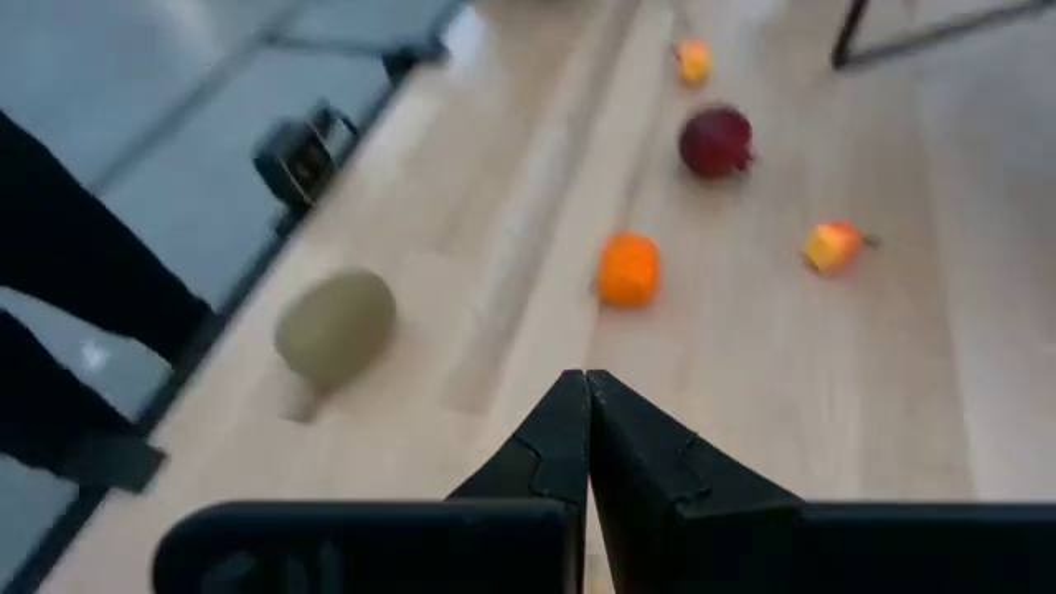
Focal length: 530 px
### Is the fruit at (716, 131)'s width under 0.95 inches? Return a boolean.
false

### I want to know how far the fruit at (716, 131) is from the camera. (in inches) Number only.
13.9

